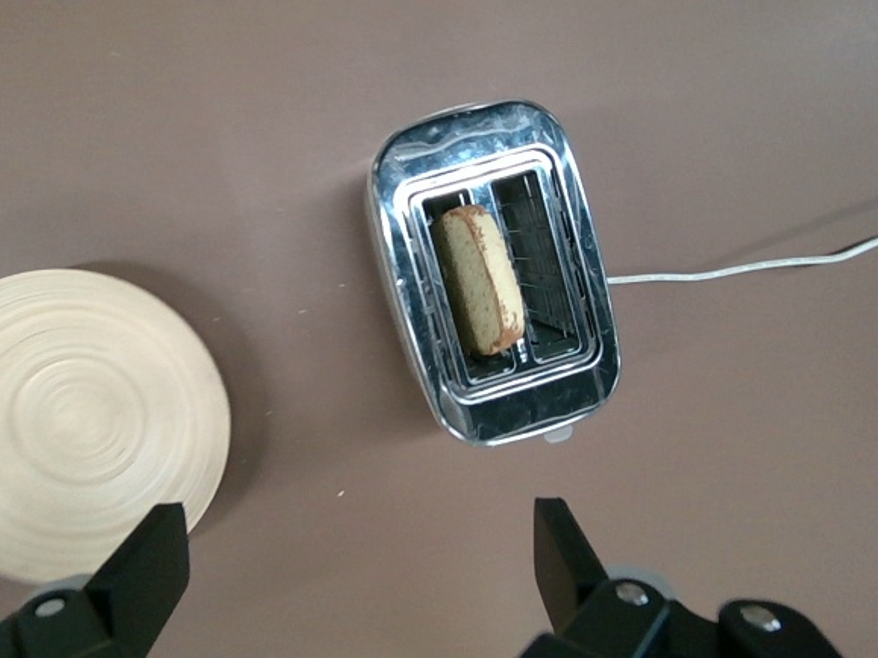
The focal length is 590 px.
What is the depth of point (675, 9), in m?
0.59
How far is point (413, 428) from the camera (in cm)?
60.8
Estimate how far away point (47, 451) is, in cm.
57.0
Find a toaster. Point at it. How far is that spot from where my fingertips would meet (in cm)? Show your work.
Where the fingertips would meet: at (362, 510), depth ≈ 16.4 cm
Toaster: at (420, 311), depth ≈ 42.1 cm
Ahead = object depth - fingertip depth = 42.1 - 16.4 = 25.7 cm
Right of the fingertips ≈ 2.5 cm
Down from the fingertips ≈ -4.9 cm
Distance = sqrt(ahead^2 + right^2 + down^2) = sqrt(25.7^2 + 2.5^2 + (-4.9)^2) = 26.3 cm
